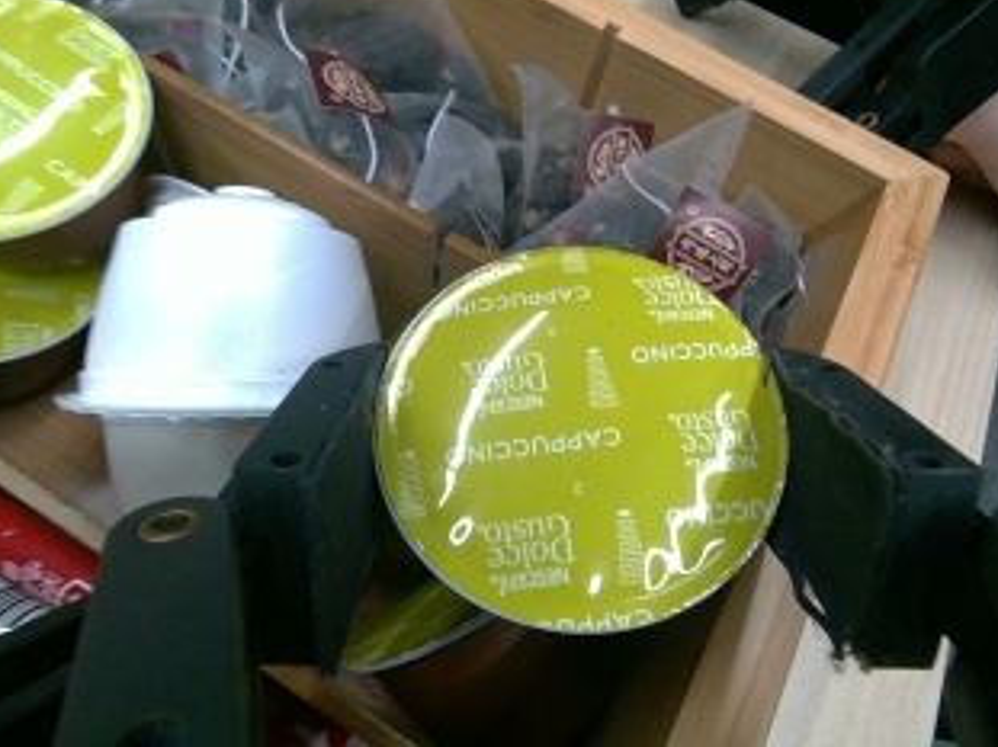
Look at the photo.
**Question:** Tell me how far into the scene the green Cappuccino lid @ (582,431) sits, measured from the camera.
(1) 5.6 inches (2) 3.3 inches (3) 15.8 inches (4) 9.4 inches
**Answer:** (2)

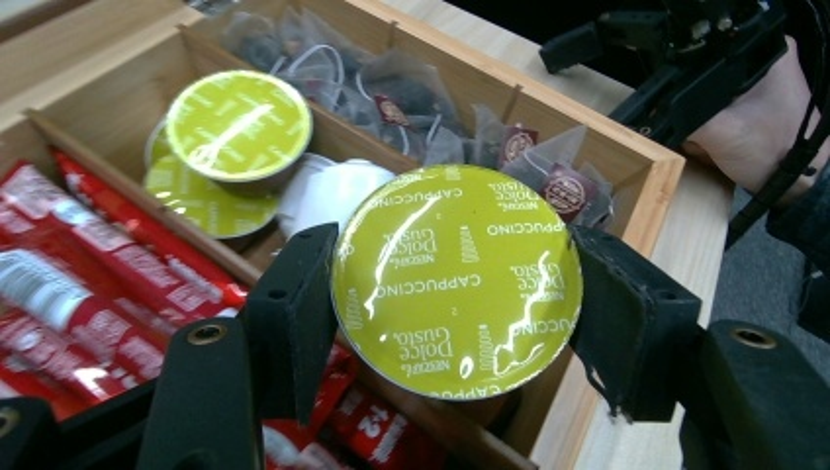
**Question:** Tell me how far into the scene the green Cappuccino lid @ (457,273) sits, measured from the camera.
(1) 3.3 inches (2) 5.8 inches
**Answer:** (1)

